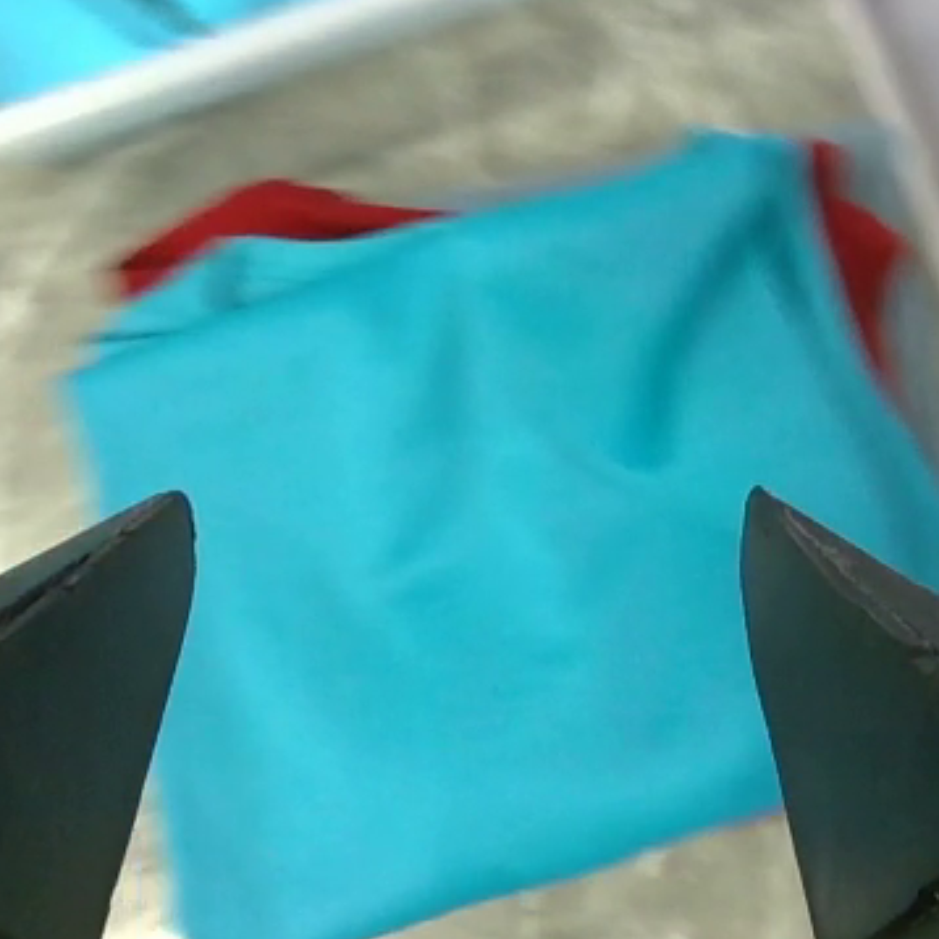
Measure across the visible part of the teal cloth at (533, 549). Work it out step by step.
Real size ~ 19.7 cm
Edges: (457, 218), (605, 862)
Apparent size = sqrt((605 - 457)**2 + (862 - 218)**2) = 661 px
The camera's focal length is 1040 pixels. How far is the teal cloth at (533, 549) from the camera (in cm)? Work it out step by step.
Distance = focal length * real size / apparent size = 1040 * 19.7 / 661 = 31.0 cm
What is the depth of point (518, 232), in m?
0.33
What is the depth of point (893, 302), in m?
0.33
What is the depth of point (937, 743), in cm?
8.0
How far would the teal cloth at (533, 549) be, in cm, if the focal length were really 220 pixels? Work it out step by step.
Distance = focal length * real size / apparent size = 220 * 19.7 / 661 = 6.6 cm
